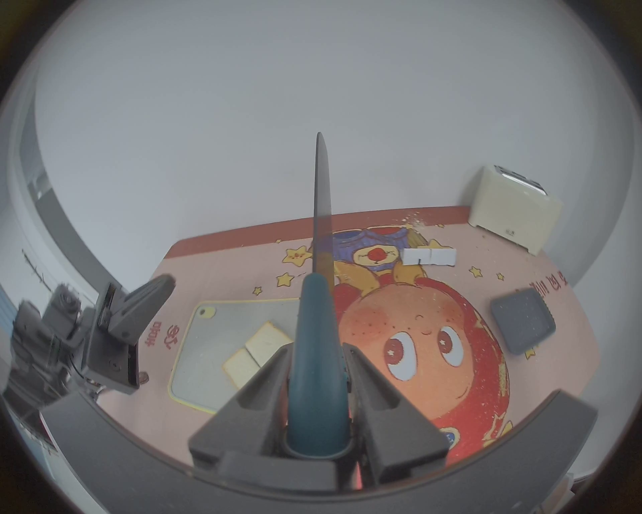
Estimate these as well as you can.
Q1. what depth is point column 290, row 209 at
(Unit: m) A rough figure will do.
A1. 0.48 metres

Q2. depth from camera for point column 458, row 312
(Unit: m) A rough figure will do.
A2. 0.24 metres

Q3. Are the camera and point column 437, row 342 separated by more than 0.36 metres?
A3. Nope

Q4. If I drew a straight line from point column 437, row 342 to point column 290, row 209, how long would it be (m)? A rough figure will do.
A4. 0.46 metres

